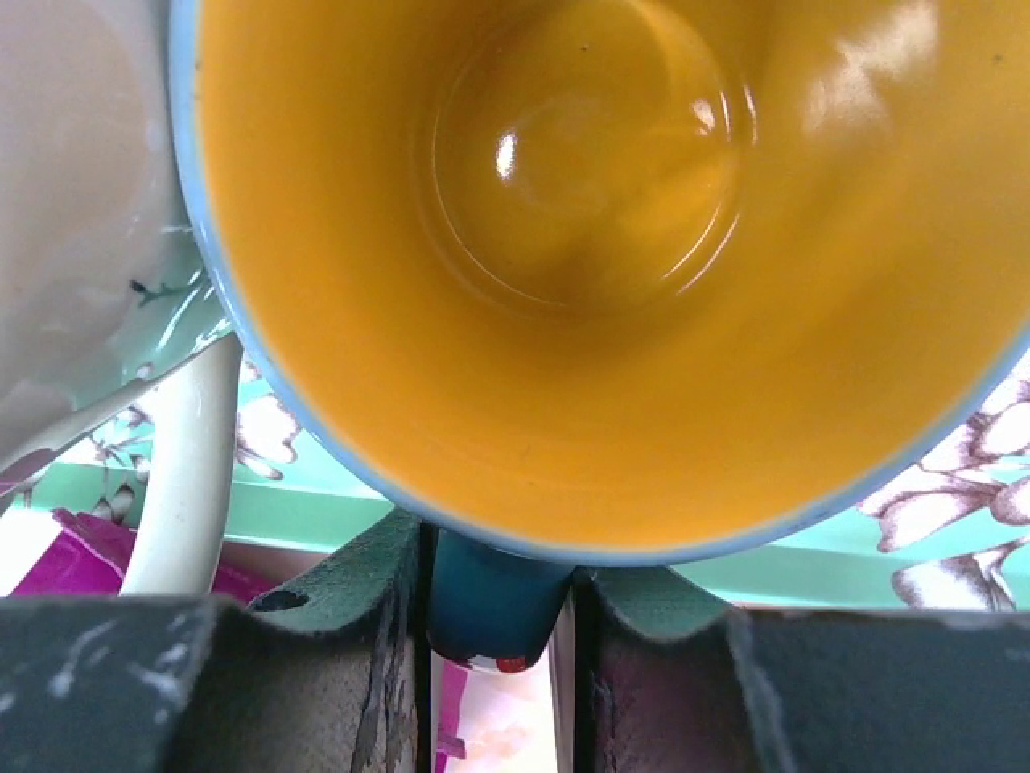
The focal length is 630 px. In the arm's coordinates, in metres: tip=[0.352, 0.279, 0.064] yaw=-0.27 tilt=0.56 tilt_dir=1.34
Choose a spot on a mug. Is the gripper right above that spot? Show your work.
Mug: at (628, 282)
Where the gripper would land: (499, 477)
Gap right in the image ~ 0.029 m
Gap up in the image ~ 0.044 m
Image right, in the arm's axes = (cos(yaw), sin(yaw)) = (cos(-0.27), sin(-0.27)) = (0.964, -0.267)
Image up, in the arm's axes = (-sin(yaw), cos(yaw)) = (0.267, 0.964)
Move = gap right * image right + gap up * image up = 0.029 * (0.964, -0.267) + 0.044 * (0.267, 0.964) = (0.040, 0.035) m
Goal = tip + move = (0.352, 0.279) + (0.040, 0.035) = (0.392, 0.314) m
Length of the move = sqrt(0.040**2 + 0.035**2) = 0.053 m
Lined up (within 0.02 m)? 0.053 >= 0.02, so no
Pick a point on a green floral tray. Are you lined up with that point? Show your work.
Green floral tray: at (935, 540)
Where the gripper would land: (499, 477)
Gap right in the image ~ 0.136 m
Gap up in the image ~ -0.039 m
Image right, in the arm's axes = (cos(yaw), sin(yaw)) = (cos(-0.27), sin(-0.27)) = (0.964, -0.267)
Image up, in the arm's axes = (-sin(yaw), cos(yaw)) = (0.267, 0.964)
Move = gap right * image right + gap up * image up = 0.136 * (0.964, -0.267) + (-0.039) * (0.267, 0.964) = (0.121, -0.074) m
Goal = tip + move = (0.352, 0.279) + (0.121, -0.074) = (0.473, 0.205) m
Length of the move = sqrt(0.121**2 + (-0.074)**2) = 0.142 m
Lined up (within 0.02 m)? 0.142 >= 0.02, so no
